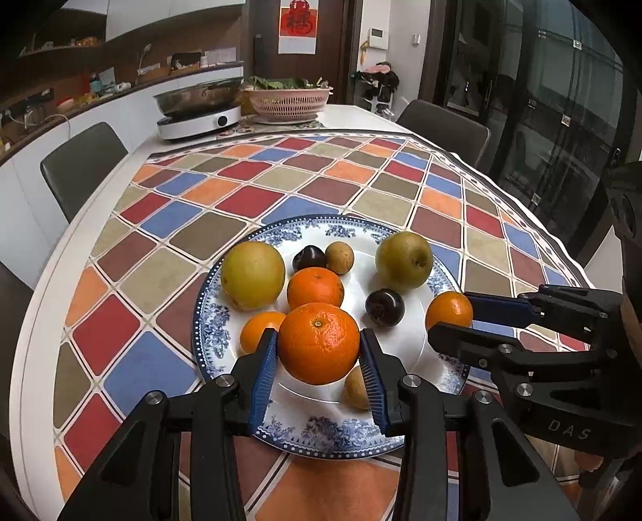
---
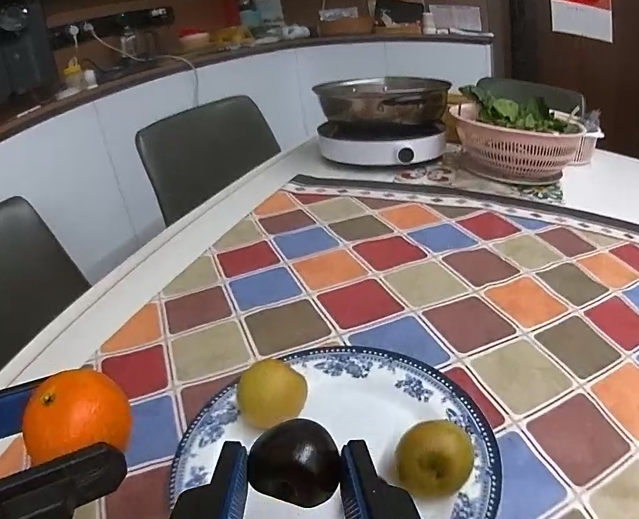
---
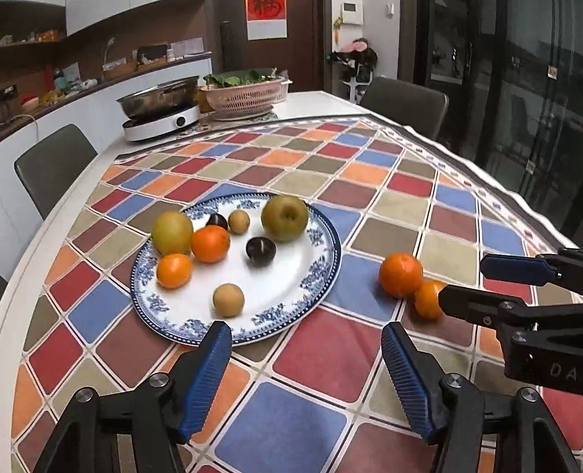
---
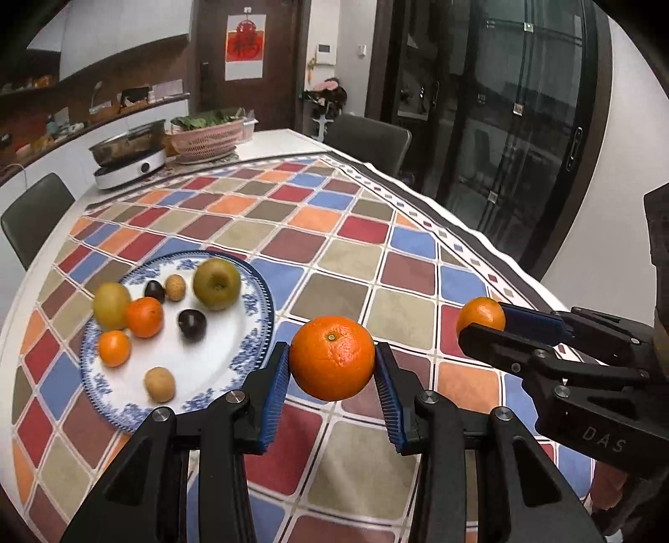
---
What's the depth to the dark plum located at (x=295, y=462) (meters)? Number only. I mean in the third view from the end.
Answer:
0.103
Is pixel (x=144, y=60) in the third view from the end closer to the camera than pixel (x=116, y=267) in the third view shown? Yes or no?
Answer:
No
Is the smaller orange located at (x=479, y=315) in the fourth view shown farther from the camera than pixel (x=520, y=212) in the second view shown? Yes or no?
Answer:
No
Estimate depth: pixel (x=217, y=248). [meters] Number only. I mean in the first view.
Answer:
0.231
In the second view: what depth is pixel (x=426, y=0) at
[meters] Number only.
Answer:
1.727
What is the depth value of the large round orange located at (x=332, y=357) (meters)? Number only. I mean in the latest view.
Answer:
0.102
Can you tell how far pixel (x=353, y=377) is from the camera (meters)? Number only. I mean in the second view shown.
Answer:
0.315
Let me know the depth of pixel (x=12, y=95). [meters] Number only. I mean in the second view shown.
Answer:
1.012
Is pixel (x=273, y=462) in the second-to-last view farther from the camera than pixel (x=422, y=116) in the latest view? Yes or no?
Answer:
No
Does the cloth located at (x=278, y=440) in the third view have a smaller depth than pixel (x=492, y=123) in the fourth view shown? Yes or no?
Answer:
Yes
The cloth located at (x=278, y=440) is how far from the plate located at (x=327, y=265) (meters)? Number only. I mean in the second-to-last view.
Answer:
0.154
